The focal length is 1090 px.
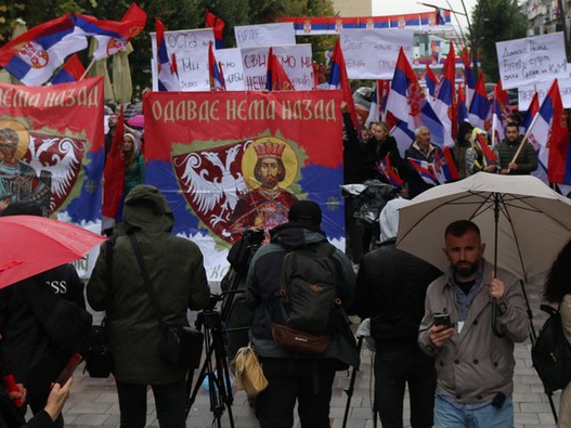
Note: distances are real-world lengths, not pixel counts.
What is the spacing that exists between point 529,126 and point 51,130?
7.03 m

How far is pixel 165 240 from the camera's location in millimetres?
6010

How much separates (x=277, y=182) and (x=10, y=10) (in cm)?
1343

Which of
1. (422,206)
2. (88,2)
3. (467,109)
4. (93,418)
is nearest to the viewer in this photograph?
(422,206)

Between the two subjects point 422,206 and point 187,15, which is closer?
point 422,206

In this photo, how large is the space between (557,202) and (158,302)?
86.0 inches

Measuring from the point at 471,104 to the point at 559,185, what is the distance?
374 cm

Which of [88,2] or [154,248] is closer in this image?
[154,248]

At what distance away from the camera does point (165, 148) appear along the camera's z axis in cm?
866

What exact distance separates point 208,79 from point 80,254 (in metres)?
12.1

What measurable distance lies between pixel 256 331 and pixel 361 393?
9.35 feet

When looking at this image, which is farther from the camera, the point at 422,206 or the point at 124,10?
the point at 124,10

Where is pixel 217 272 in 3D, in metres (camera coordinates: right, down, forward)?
(-0.54, 0.46, 8.65)

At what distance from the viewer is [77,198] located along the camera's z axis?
353 inches

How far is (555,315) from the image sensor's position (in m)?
5.24

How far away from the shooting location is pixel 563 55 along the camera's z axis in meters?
16.8

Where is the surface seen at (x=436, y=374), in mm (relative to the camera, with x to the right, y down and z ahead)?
(824, 877, 5987)

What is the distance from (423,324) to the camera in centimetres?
549

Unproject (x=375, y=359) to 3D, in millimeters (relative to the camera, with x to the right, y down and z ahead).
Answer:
(500, 806, 6077)

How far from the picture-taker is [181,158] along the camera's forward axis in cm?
865

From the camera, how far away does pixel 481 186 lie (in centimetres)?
525

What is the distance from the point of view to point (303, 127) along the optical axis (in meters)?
8.48

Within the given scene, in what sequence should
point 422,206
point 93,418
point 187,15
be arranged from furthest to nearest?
point 187,15
point 93,418
point 422,206
